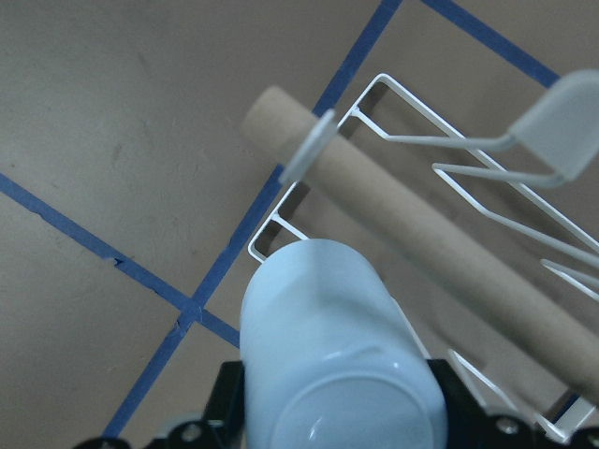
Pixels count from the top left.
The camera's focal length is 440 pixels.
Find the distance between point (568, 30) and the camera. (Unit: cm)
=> 25.8
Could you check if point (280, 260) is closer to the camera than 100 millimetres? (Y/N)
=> N
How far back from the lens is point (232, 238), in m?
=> 0.276
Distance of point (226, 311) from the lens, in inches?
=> 11.0
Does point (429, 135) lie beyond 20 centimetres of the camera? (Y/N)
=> Y
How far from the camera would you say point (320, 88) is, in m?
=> 0.265
